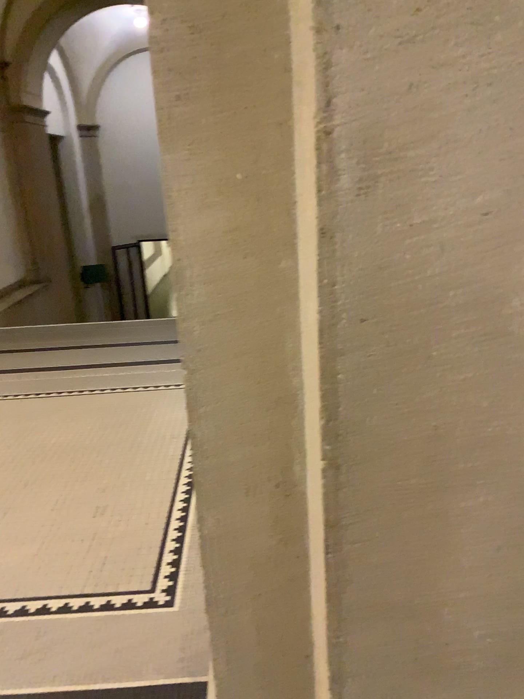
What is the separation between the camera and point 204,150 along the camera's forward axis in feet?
2.56

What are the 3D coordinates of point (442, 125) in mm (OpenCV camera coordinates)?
(192, -229, 612)

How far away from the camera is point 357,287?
2.17 feet

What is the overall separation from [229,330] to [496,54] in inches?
18.9

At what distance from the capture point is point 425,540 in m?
0.76

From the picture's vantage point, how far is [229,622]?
1011mm

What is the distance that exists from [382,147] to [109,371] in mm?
4383

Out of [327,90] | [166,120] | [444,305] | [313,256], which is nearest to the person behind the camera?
[327,90]

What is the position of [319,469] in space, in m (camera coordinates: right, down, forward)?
(0.08, 0.18, 0.82)

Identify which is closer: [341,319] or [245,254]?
[341,319]

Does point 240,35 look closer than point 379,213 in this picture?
No

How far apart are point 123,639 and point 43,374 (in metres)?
3.19

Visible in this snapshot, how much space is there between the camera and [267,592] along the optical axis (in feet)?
3.26

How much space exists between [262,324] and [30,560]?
83.2 inches

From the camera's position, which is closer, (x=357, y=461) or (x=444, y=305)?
(x=444, y=305)

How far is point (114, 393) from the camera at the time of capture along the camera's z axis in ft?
14.1

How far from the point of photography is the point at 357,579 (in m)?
0.78

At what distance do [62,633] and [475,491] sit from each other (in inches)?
72.3

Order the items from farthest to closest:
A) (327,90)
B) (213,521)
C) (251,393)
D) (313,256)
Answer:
(213,521) > (251,393) > (313,256) > (327,90)

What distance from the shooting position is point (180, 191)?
31.2 inches

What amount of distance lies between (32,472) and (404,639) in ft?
9.27

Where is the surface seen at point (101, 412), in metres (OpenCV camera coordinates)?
(-1.10, 0.49, 3.99)

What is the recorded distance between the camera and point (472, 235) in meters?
0.65
